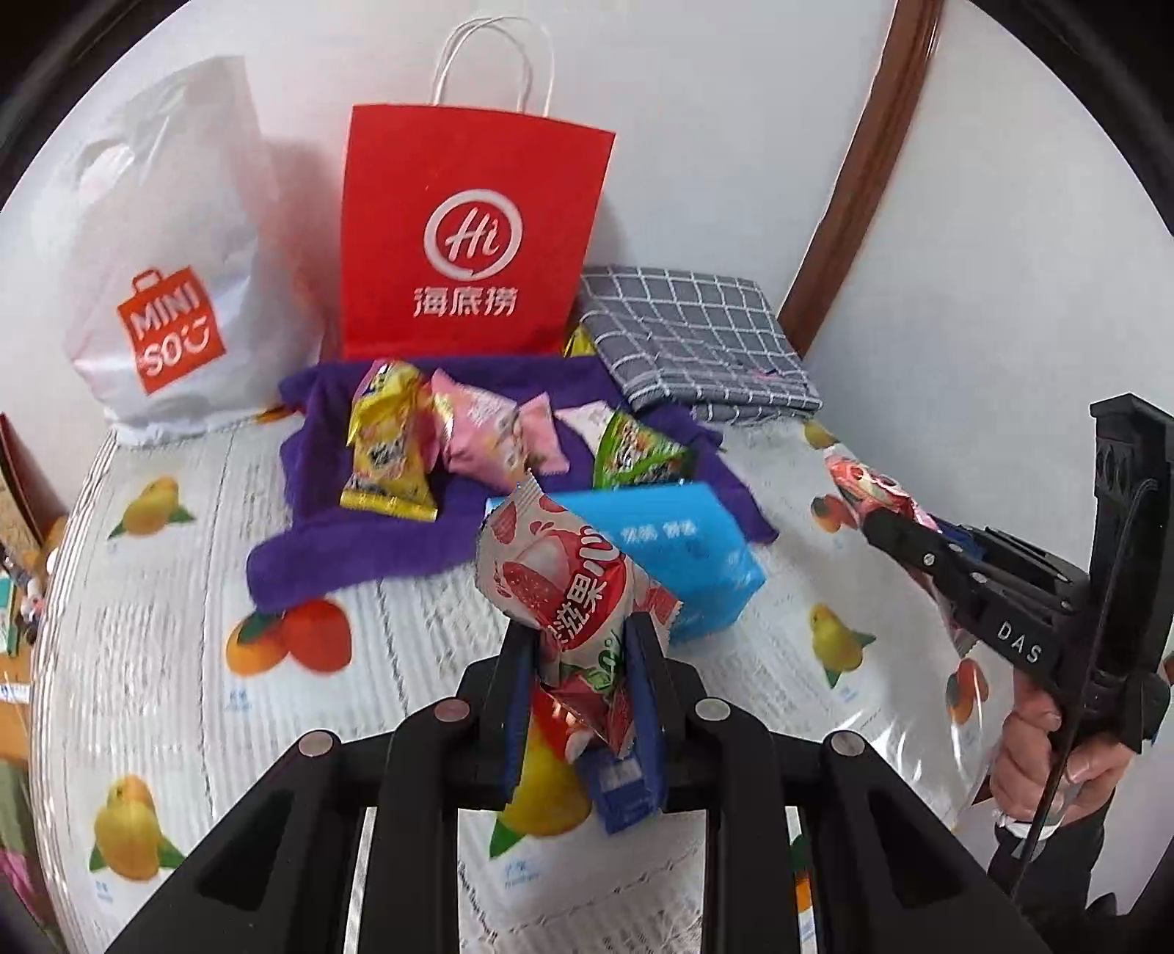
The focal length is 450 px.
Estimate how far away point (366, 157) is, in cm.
23.7
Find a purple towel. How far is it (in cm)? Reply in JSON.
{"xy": [332, 548], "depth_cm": 23.2}
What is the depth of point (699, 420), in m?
0.474
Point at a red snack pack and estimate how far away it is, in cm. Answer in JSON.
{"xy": [548, 568], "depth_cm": 11.2}
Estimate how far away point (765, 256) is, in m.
0.591
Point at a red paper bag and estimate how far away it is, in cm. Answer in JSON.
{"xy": [467, 210], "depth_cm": 30.7}
